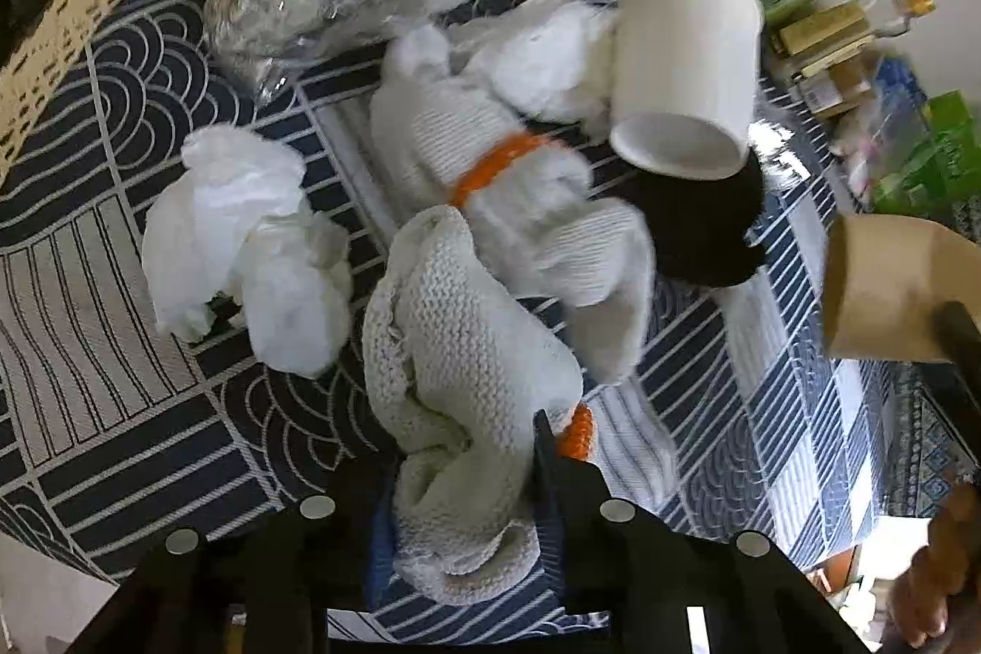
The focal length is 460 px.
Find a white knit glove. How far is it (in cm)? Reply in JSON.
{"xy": [462, 349], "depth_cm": 10.1}
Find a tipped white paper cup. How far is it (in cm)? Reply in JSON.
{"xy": [684, 54], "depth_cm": 12.5}
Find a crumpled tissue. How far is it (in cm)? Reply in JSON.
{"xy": [248, 246], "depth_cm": 9.4}
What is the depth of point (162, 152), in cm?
12.2
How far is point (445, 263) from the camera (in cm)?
10.5
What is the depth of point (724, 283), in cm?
17.7
